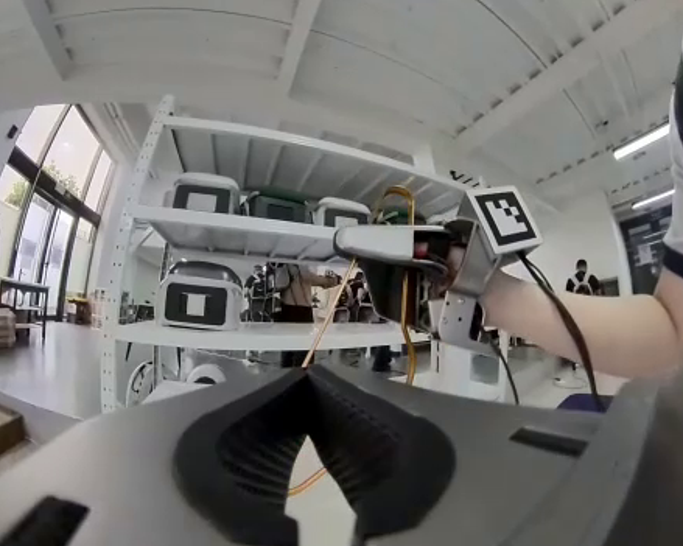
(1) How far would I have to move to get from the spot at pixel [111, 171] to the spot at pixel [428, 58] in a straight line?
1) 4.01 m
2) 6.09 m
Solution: 2)
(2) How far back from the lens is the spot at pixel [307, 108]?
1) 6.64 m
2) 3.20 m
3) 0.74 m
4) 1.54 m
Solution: 4)
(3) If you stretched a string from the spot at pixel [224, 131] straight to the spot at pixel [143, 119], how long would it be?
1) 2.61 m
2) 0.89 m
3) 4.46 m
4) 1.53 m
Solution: 3)
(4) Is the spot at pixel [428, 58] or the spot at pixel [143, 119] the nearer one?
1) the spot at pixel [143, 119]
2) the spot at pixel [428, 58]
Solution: 2)
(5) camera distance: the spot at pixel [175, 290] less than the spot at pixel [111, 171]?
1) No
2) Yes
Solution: 2)
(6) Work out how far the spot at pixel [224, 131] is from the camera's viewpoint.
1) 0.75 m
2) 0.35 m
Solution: 1)
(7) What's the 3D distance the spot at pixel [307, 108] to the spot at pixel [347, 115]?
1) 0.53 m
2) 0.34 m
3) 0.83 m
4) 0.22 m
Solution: 2)
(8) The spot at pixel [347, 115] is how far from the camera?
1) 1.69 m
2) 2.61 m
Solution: 1)
